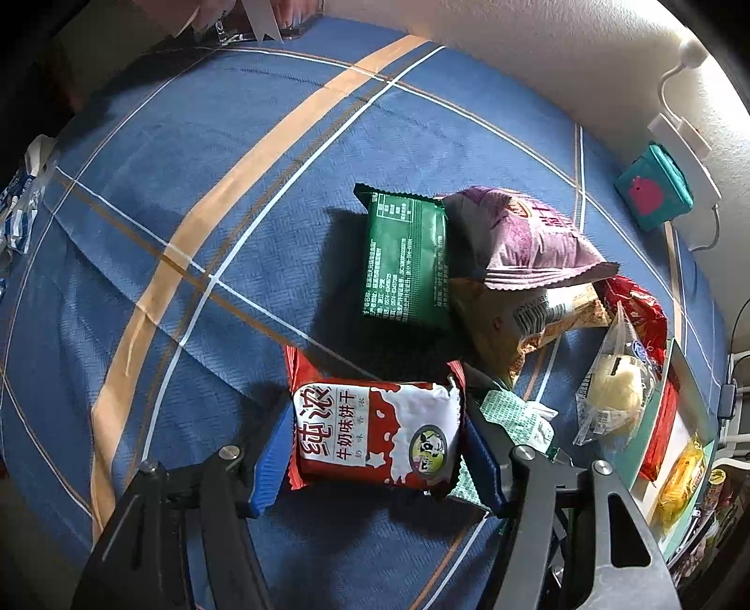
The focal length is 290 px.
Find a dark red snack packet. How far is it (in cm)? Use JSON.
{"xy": [381, 433], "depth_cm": 9.8}
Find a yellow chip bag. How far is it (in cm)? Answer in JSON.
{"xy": [509, 324], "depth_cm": 12.4}
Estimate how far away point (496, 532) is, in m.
0.135
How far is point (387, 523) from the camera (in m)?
0.129
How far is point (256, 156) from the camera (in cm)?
16.0
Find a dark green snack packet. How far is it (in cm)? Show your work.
Position in the image: (407, 259)
Opposite edges: (367, 256), (446, 253)
Size in pixels = sqrt((446 - 367)^2 + (256 - 253)^2) = 79 px
Actual size: about 3.8 cm
Distance from the camera = focal length * actual size / size in pixels = 290 * 3.8 / 79 = 13.9 cm
